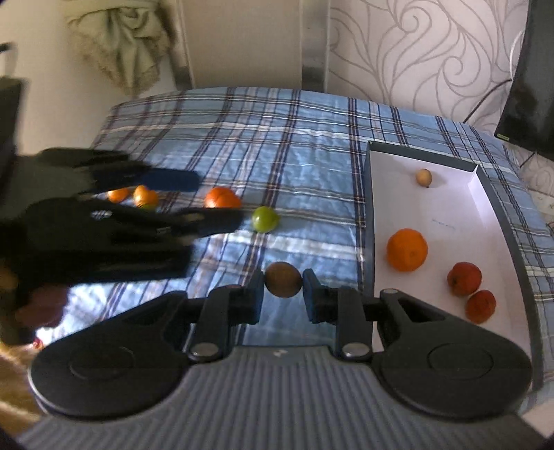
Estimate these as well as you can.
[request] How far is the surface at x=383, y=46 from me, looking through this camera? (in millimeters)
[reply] 467mm
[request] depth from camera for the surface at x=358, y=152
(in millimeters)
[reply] 364mm
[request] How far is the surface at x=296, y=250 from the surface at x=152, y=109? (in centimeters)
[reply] 45.0cm
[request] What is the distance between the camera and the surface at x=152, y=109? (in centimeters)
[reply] 47.3cm
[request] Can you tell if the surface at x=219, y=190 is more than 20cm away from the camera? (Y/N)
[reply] Y
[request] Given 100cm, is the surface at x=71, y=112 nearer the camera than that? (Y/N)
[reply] Y
